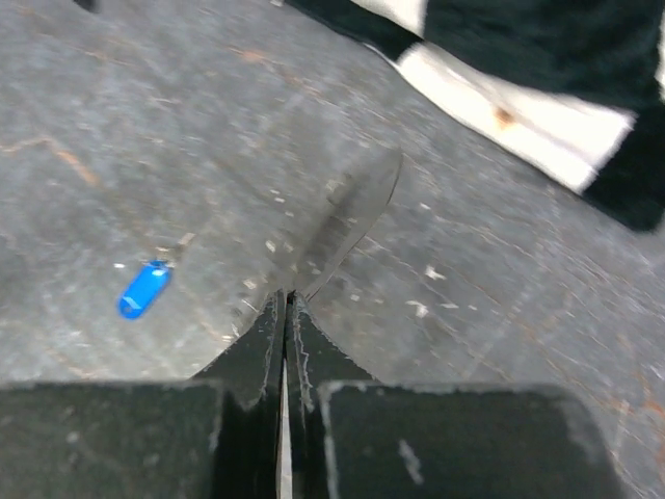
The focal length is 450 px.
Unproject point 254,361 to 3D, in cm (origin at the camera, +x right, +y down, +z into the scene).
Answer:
(-1.5, 2.2, 8.6)

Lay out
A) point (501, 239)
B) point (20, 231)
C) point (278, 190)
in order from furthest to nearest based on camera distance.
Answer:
point (20, 231) > point (278, 190) > point (501, 239)

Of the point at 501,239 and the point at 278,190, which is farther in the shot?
the point at 278,190

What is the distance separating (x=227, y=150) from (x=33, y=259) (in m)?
0.179

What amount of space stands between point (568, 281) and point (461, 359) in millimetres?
79

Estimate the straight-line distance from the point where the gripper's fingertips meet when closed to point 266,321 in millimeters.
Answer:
37

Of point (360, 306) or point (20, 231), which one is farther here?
point (20, 231)

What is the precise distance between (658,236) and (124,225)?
357 millimetres

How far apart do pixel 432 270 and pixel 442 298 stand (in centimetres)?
1.9

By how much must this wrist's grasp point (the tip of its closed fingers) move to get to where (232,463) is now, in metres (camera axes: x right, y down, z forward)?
(0.007, 0.002, -0.109)

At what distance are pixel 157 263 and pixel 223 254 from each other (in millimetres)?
51

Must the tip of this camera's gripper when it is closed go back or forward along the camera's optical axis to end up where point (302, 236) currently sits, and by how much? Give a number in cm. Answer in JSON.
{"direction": "forward", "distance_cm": 16.3}

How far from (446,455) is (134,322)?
319 millimetres

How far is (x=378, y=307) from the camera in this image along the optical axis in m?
0.290

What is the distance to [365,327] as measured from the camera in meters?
0.288

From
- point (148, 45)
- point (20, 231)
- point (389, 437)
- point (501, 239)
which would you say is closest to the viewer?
point (389, 437)

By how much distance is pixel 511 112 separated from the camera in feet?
0.989

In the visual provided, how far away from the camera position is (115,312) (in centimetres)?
31.5

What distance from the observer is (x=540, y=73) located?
28.5 cm

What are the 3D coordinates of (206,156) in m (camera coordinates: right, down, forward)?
(-0.099, -0.073, 0.343)

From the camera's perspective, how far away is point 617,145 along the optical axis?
28.4cm

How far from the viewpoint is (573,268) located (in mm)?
282

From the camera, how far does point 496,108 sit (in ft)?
0.997

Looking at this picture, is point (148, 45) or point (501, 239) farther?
point (148, 45)

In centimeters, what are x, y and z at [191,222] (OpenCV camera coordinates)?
(-10.6, -2.0, 32.8)

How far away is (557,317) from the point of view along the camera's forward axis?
0.275 m

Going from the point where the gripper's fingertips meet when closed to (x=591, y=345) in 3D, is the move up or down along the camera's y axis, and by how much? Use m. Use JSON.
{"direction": "down", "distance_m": 0.037}
